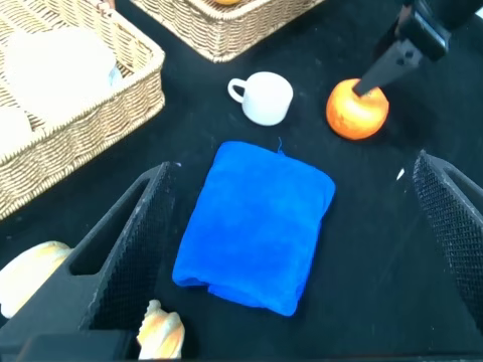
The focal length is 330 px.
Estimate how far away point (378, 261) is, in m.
0.332
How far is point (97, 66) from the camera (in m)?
0.322
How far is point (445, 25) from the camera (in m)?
0.300
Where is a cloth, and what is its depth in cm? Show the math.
Pixel: (253, 226)
Edge pixels: (196, 202), (317, 240)
Apparent size = sqrt((317 - 196)**2 + (240 - 202)**2) = 127 px
Actual size ~ 11.8 cm
Distance = focal length * actual size / apparent size = 330 * 11.8 / 127 = 30.7 cm
